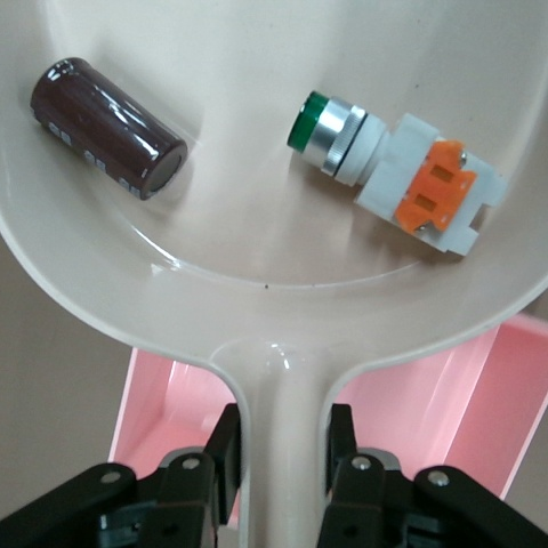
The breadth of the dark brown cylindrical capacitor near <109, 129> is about 29 millimeters.
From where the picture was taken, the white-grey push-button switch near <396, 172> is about 171 millimeters away.
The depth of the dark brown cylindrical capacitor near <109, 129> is 158 millimeters.
